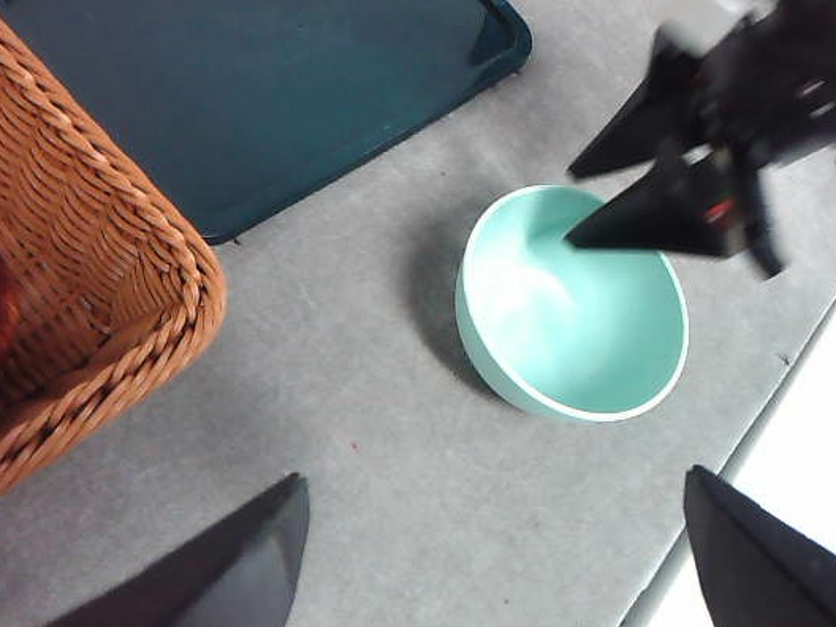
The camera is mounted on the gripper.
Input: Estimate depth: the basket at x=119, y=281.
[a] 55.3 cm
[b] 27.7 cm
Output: b
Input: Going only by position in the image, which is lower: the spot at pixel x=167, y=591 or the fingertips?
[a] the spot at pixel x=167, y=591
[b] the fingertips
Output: a
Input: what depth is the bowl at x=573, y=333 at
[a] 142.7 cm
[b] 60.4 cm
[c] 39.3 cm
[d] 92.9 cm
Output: c
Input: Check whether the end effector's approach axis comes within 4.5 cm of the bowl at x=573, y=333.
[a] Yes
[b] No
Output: b
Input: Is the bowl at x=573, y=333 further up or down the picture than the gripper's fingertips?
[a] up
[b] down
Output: a
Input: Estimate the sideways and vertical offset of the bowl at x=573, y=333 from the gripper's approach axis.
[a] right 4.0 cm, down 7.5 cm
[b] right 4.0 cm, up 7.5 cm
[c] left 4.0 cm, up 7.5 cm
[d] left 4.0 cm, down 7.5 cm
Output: a
